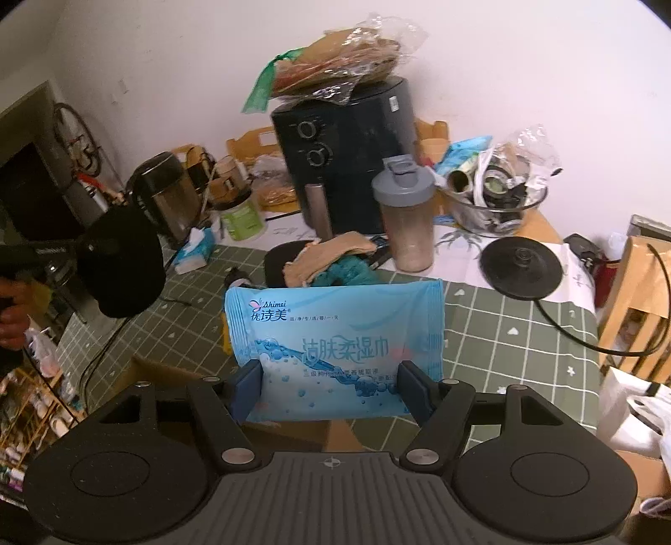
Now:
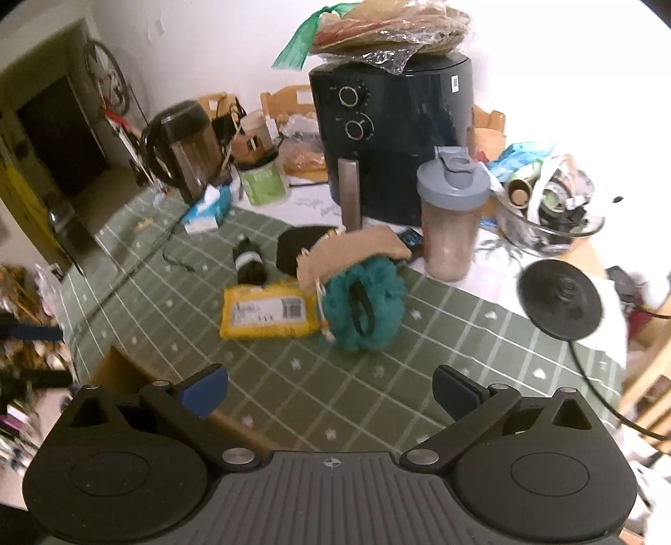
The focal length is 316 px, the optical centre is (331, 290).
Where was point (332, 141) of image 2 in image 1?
[298, 172]
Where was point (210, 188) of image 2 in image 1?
[194, 230]
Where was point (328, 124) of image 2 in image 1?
[293, 157]
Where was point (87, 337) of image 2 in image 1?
[95, 378]
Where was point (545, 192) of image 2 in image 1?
[488, 179]
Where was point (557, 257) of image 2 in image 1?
[512, 234]
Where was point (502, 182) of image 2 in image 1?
[445, 177]
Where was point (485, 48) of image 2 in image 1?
[420, 68]
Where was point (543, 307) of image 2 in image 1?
[505, 276]
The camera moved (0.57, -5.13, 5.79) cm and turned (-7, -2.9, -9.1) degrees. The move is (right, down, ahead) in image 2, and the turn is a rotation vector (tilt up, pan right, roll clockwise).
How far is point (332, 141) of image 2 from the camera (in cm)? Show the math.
In image 1: (298, 172)
Lens distortion: too large to triangulate
Depth by eye ~ 45.7 cm
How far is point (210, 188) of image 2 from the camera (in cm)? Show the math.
In image 1: (194, 230)
Lens distortion: too large to triangulate
Depth by eye ~ 63.5 cm
